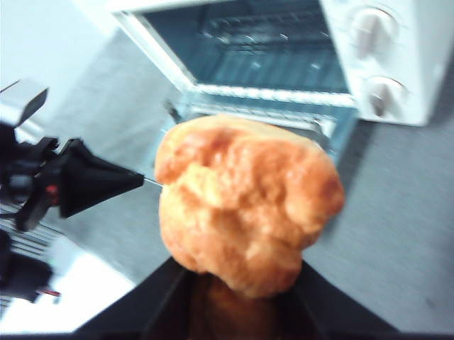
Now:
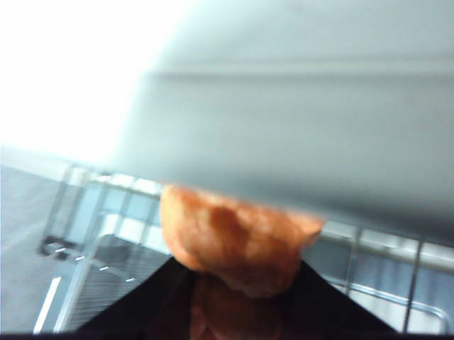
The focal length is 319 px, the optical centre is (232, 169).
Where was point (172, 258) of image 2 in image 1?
on the gripper
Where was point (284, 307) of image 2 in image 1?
on the gripper
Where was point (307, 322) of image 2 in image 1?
on the gripper
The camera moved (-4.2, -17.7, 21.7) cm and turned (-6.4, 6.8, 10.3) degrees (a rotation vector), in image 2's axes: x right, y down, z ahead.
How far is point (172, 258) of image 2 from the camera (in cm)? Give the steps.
Same point in image 1: it moves with the camera, so can't triangulate
Depth ≈ 10.0 cm
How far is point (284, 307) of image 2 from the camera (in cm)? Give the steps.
Same point in image 1: it moves with the camera, so can't triangulate
Depth ≈ 9.0 cm
